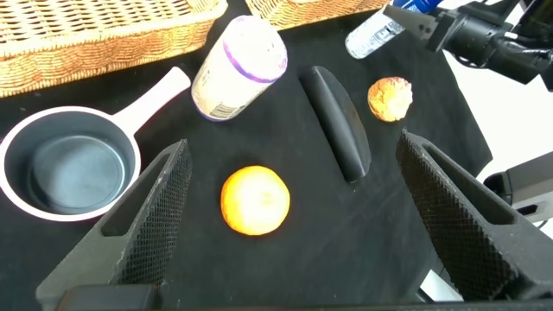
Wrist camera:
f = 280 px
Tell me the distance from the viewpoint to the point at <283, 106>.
38.5 centimetres or so.
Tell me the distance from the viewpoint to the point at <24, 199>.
19.7 centimetres or so.
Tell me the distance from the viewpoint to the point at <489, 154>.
69.0 centimetres or so.
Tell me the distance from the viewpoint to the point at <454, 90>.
66.5 centimetres or so.
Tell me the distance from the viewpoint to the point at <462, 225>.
8.3 centimetres or so.
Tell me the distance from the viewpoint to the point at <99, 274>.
6.1 centimetres or so.
